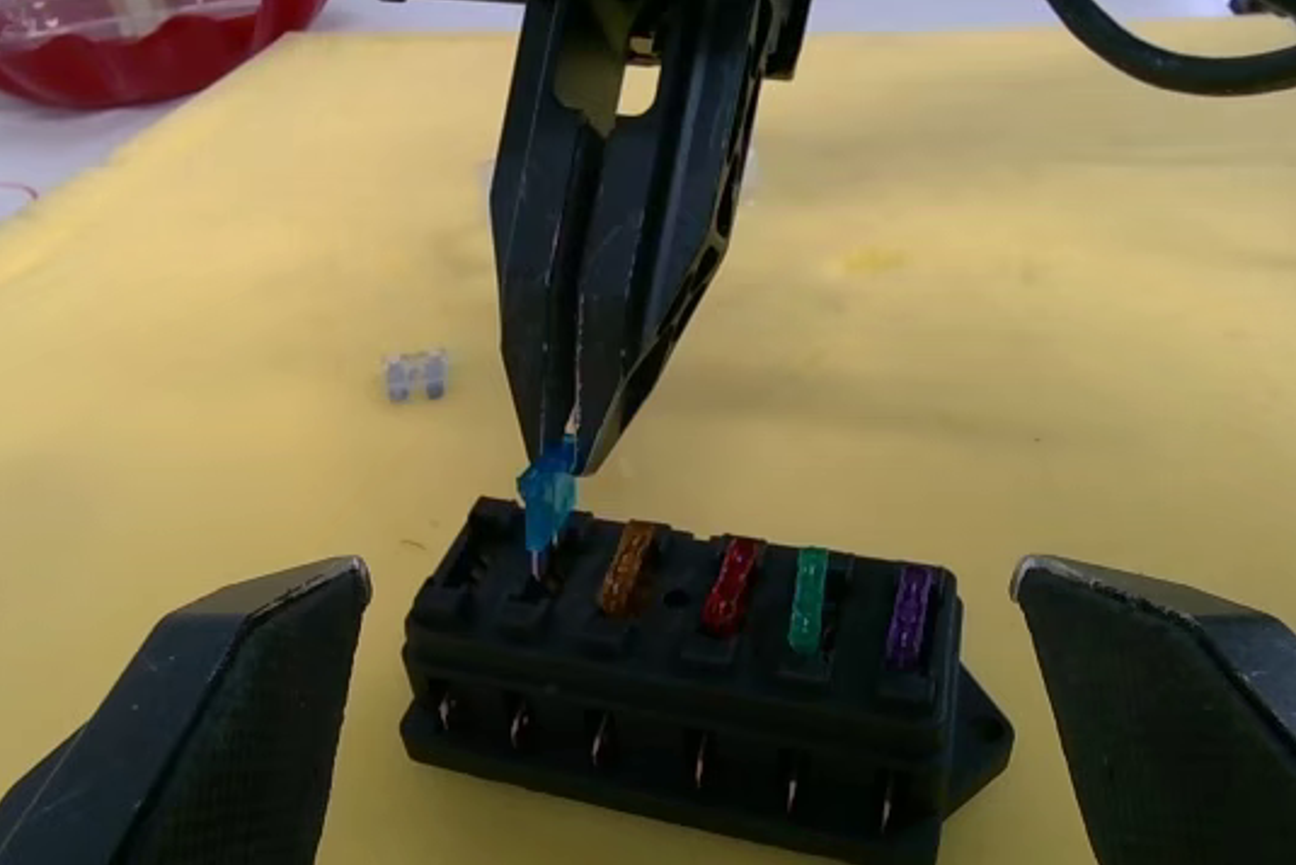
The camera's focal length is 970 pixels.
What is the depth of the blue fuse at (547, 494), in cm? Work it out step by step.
Physical size ≈ 2.0 cm
Endpoints: (547, 447), (547, 560)
Size in pixels = 560 − 447 = 113 px
Distance from the camera = focal length × physical size ÷ size in pixels = 970 × 2.0 ÷ 113 = 17.2 cm
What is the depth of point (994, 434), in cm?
22.8
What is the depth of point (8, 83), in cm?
50.2
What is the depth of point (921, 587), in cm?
15.0
